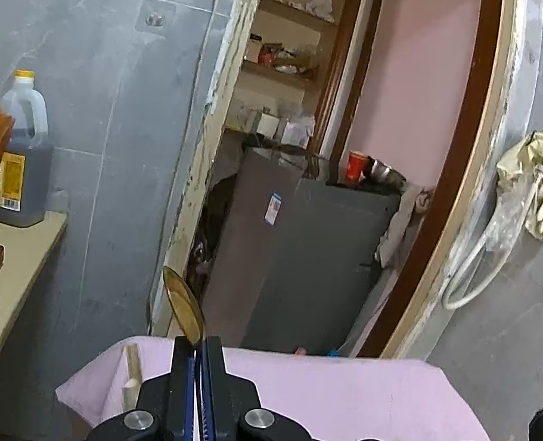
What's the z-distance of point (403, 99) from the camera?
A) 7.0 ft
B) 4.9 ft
B
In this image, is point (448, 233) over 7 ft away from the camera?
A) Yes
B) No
B
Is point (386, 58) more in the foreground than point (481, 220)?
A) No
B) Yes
A
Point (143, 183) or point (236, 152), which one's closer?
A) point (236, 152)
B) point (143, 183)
B
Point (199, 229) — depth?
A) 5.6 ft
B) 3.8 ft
A
